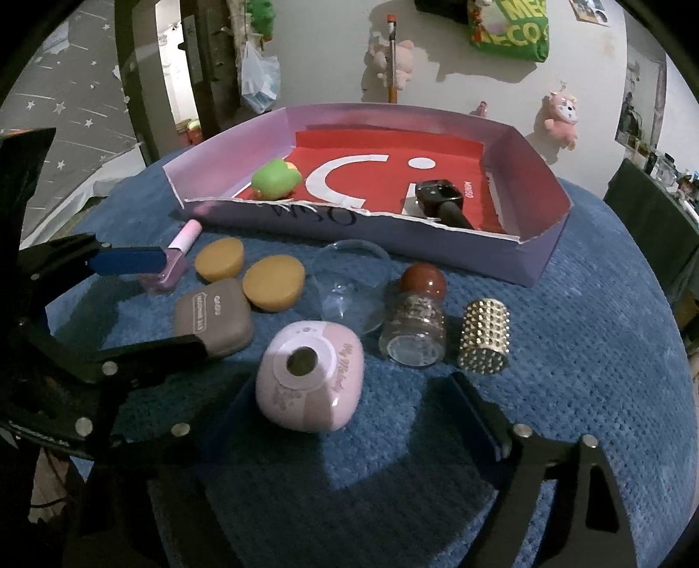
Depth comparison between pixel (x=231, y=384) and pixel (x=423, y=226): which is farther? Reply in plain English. Looks like pixel (x=423, y=226).
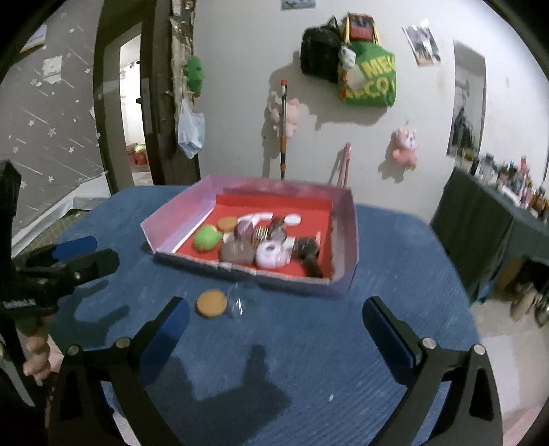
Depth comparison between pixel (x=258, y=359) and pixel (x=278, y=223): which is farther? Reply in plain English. Looks like pixel (x=278, y=223).
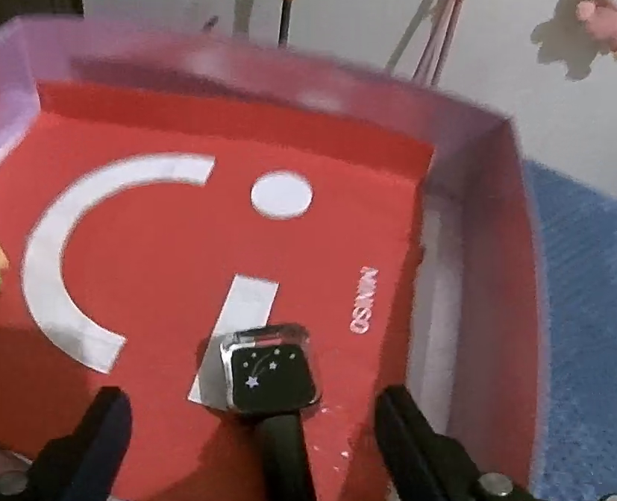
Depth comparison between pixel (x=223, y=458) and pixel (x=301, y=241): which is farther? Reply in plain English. Looks like pixel (x=301, y=241).
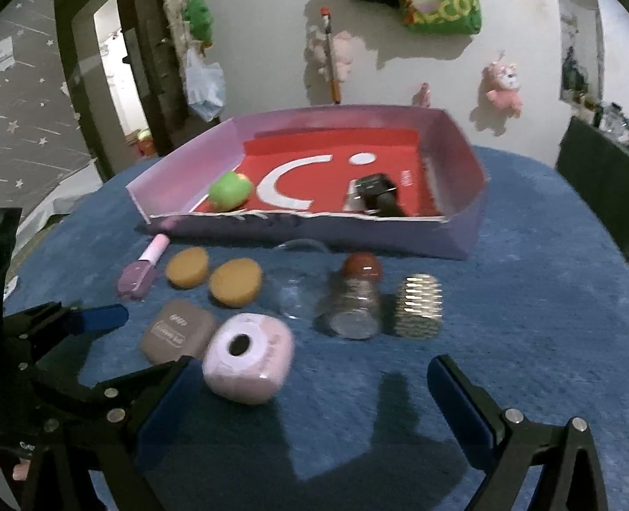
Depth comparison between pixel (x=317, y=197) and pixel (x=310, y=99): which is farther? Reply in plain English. Looks like pixel (x=310, y=99).
